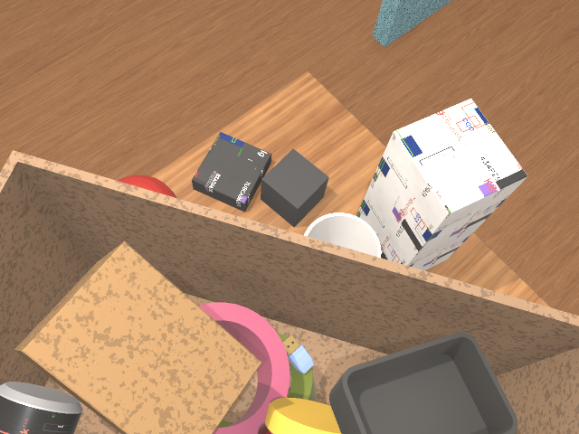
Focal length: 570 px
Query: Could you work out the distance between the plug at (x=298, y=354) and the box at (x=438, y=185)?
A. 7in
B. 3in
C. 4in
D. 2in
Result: A
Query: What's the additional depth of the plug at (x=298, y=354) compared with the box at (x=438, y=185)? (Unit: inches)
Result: 3in
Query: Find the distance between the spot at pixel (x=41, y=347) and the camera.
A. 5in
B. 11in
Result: B
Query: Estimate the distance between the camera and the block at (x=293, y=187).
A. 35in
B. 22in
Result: B
